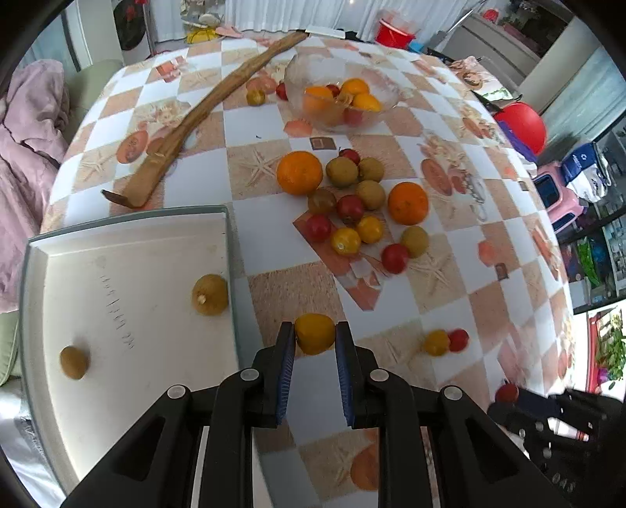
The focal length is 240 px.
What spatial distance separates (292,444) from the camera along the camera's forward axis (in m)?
0.141

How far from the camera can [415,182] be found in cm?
23.0

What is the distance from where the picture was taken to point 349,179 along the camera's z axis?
0.194 meters

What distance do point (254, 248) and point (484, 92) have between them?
4.258 feet

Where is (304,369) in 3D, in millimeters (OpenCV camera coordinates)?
(-8, 72, 160)

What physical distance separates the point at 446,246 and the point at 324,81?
25.1 centimetres

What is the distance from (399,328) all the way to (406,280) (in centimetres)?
4.2

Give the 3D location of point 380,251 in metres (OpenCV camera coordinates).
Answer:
(0.055, -0.013, 0.198)

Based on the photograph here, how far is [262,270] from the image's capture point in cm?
17.5

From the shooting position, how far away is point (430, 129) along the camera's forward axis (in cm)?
27.1

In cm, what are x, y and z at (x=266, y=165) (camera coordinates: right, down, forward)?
(-4.5, -9.3, 20.3)

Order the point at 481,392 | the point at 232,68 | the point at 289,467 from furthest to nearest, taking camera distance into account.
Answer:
the point at 232,68 → the point at 481,392 → the point at 289,467

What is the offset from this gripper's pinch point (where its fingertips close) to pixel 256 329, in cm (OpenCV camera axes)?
(-4.1, 0.9, 3.1)

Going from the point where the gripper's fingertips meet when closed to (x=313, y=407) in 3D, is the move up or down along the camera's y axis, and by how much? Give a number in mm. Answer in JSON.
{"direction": "down", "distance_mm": 66}

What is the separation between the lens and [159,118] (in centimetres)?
20.2

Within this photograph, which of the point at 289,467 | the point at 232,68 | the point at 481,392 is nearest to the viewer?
the point at 289,467

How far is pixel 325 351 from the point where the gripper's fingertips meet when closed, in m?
0.045

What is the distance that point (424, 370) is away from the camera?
0.571 feet

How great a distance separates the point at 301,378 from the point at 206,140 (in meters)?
0.233

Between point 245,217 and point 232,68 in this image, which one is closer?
point 245,217

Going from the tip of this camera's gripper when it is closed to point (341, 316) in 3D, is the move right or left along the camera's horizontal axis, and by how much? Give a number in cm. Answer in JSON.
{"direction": "right", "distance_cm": 2.0}

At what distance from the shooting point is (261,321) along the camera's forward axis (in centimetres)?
16.4

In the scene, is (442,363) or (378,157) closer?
(442,363)

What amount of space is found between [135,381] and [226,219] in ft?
0.444

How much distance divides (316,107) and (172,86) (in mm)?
228

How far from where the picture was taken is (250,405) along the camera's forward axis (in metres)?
0.069
